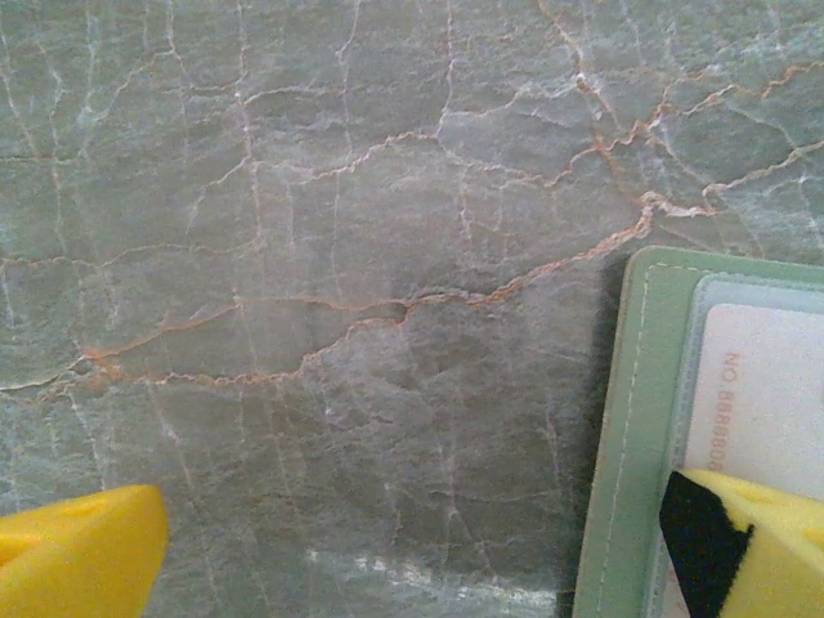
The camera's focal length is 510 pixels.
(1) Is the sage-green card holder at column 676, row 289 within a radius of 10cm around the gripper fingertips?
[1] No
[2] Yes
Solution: [2]
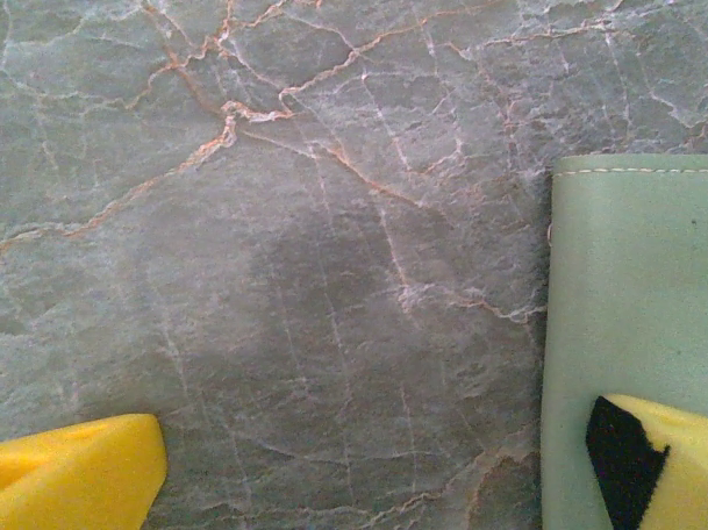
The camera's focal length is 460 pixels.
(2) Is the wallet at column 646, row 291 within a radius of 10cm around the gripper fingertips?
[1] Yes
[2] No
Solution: [1]
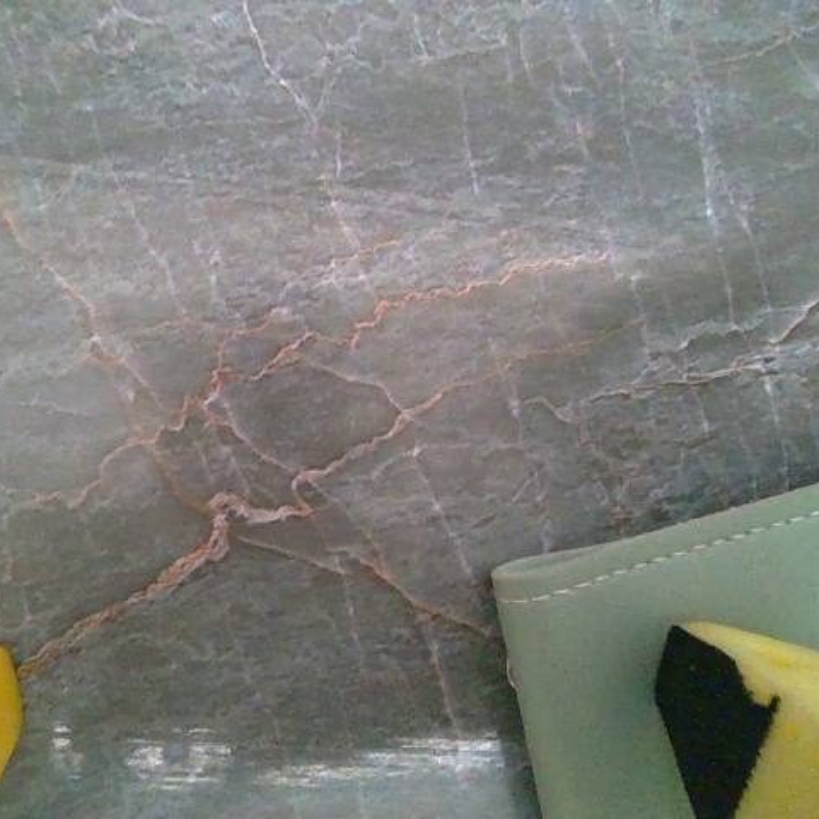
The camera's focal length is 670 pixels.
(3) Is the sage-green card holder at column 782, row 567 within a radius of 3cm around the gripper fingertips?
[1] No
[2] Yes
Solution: [1]
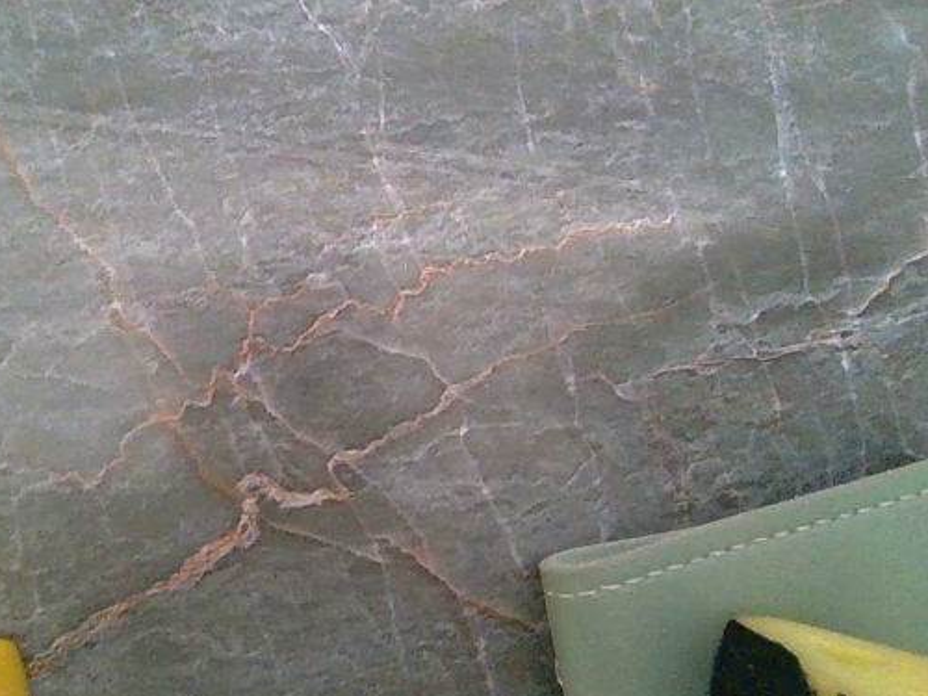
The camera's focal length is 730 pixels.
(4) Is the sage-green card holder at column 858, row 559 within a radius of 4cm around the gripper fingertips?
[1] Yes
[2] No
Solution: [2]
